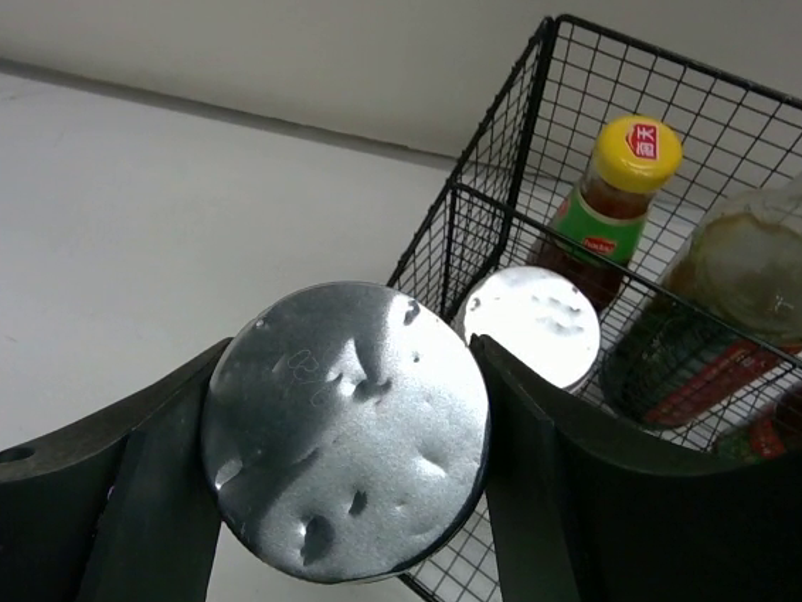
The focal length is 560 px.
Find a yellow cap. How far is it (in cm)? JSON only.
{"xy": [638, 150], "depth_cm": 22.0}
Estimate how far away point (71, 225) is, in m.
0.504
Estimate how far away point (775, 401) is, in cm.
26.8
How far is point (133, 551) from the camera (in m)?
0.082
